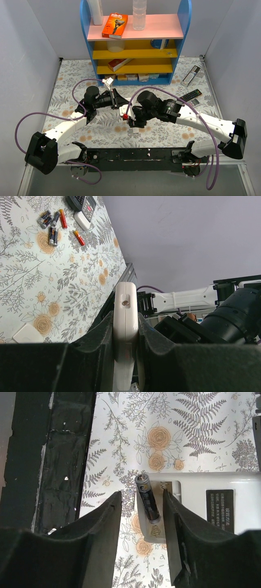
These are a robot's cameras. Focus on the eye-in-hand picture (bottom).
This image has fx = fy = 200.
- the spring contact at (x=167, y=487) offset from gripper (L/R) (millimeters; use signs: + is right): 18
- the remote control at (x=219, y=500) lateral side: right
